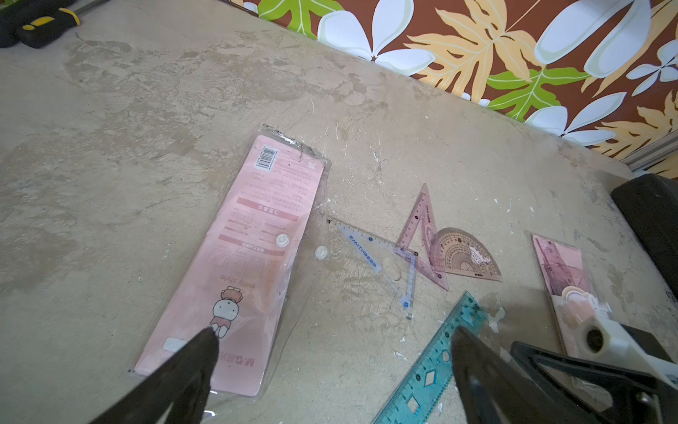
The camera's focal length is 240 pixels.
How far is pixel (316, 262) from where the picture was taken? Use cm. Its depth is about 22.3 cm.
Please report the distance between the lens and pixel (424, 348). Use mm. Somewhere near 216 mm.
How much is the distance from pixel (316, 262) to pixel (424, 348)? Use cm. The distance is about 12.2 cm.
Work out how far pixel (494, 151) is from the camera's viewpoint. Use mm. About 416 mm.
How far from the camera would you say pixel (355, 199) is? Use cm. It's roughly 27.3 cm from the lens.
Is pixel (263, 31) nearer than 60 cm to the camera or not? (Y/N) Y.
